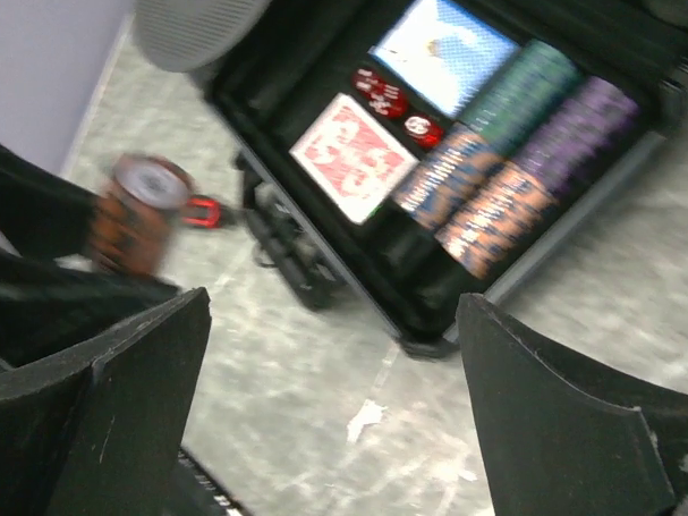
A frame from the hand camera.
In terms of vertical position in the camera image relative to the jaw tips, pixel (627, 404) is further down.
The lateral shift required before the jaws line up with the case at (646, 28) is 16.5 cm to the right.
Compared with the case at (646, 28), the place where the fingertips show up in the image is lower.
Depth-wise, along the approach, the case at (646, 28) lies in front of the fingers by 17.6 cm.
